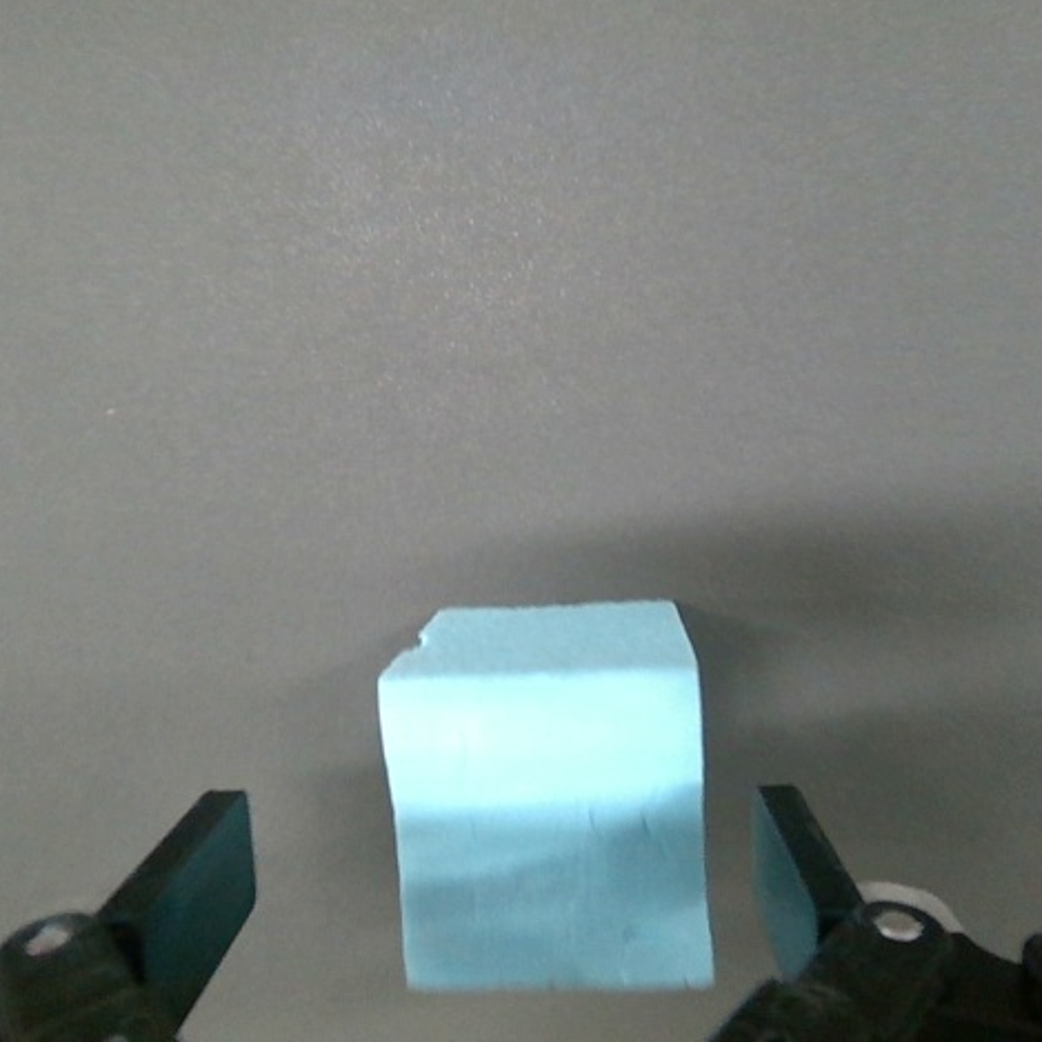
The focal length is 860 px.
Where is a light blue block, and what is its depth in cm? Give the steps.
Position in the image: (540, 729)
Opposite edges: (393, 807), (700, 792)
Apparent size = √((700 − 393)² + (807 − 792)²) = 307 px
Real size ≈ 5.2 cm
Depth = focal length × real size ÷ apparent size = 860 × 5.2 ÷ 307 = 14.6 cm
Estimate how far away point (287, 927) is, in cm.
22.5
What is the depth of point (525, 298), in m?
0.20
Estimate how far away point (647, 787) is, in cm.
14.4
